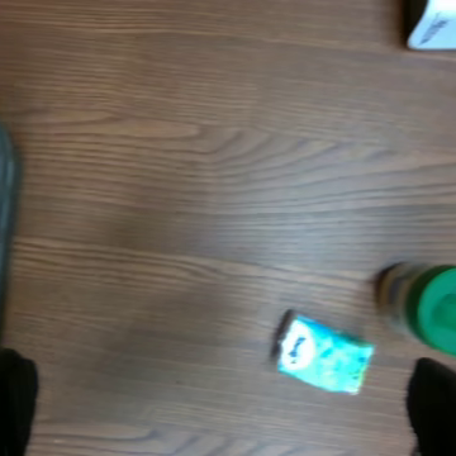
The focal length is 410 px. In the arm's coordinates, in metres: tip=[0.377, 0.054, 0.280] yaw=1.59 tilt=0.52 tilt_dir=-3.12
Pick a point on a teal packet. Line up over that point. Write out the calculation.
Teal packet: at (322, 355)
Going straight down, the gripper lands at: (217, 284)
Offset right in the image ≈ 0.090 m
Offset up in the image ≈ -0.058 m
Image right, in the arm's axes = (cos(yaw), sin(yaw)) = (cos(1.59), sin(1.59)) = (-0.019, 1.000)
Image up, in the arm's axes = (-sin(yaw), cos(yaw)) = (-1.000, -0.019)
Move = offset right × image right + offset up × image up = 0.090 × (-0.019, 1.000) + (-0.058) × (-1.000, -0.019) = (0.056, 0.091) m
New position = tip + move = (0.377, 0.054) + (0.056, 0.091) = (0.433, 0.145) m
Distance to move = √(0.056² + 0.091²) = 0.107 m
Lined up before moving (within 0.02 m)? 0.107 ≥ 0.02, so no
